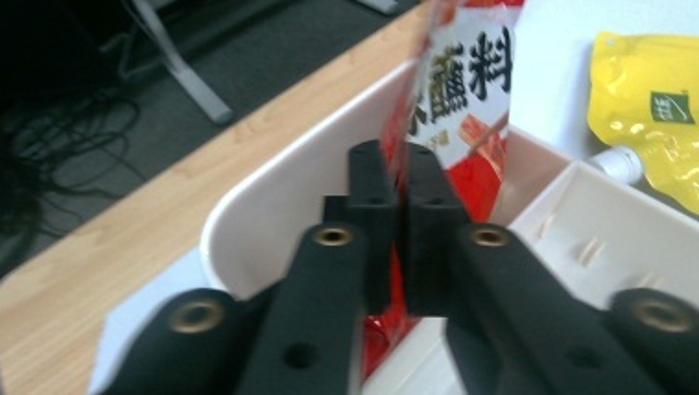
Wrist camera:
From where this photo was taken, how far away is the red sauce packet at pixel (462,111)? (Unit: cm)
16.3 cm
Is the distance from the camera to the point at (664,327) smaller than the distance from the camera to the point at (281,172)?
yes
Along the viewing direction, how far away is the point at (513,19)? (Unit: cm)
16.4 cm
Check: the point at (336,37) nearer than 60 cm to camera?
no
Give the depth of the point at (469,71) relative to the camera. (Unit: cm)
15.9 cm
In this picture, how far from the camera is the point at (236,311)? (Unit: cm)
6.3 cm
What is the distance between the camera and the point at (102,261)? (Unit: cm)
27.3 cm
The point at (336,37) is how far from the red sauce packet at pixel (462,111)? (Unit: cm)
145.5 cm
